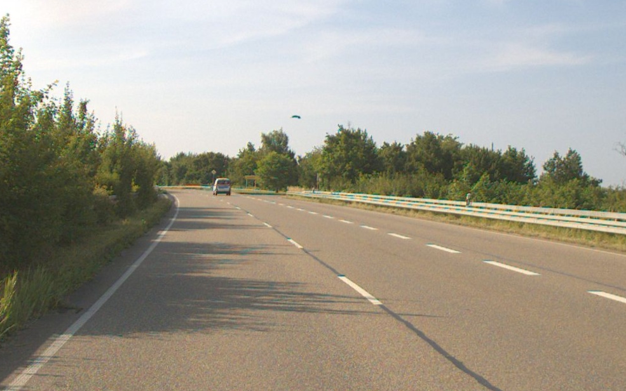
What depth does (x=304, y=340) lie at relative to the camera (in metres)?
10.4

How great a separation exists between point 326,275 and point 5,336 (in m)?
8.77

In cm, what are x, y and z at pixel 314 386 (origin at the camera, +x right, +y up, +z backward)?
(1, -142, -802)

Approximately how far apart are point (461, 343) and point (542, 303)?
4.29 metres

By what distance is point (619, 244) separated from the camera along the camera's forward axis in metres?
27.6

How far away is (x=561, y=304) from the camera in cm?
1434

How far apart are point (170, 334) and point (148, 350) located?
3.00 feet

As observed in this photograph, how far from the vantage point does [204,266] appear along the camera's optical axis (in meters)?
19.4

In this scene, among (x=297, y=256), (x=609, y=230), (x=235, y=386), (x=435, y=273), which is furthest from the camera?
(x=609, y=230)

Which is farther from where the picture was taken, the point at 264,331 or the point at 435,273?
the point at 435,273

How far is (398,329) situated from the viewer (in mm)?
11393

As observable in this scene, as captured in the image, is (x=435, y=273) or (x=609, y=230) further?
(x=609, y=230)

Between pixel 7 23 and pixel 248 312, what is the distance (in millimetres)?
6280

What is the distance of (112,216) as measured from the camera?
99.5 ft

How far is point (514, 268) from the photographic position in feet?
67.5

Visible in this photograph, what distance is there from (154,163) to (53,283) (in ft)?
138

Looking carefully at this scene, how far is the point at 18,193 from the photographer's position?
13702mm

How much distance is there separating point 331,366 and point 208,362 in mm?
1087

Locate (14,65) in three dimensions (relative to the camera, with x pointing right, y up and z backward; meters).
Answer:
(-4.41, 1.83, -14.94)

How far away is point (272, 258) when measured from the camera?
21.9m

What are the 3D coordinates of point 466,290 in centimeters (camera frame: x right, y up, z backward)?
(237, -140, -1608)

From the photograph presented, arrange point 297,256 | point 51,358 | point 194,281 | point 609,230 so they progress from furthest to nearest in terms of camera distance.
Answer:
point 609,230
point 297,256
point 194,281
point 51,358

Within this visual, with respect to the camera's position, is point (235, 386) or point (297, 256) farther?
point (297, 256)
